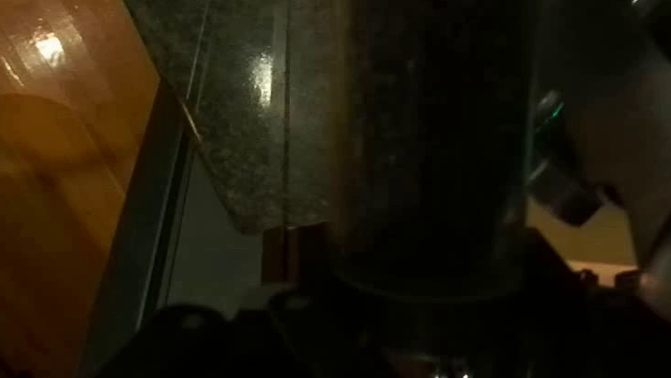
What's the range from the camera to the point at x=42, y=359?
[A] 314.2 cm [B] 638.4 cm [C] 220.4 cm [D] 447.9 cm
C
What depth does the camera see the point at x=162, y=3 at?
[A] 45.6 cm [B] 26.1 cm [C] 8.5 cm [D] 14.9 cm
A
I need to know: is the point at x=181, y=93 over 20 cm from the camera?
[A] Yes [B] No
A
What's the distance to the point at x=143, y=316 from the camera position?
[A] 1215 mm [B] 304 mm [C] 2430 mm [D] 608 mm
D
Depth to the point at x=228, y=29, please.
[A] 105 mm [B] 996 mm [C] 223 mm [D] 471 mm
D
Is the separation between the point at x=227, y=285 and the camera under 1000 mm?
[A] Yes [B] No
A
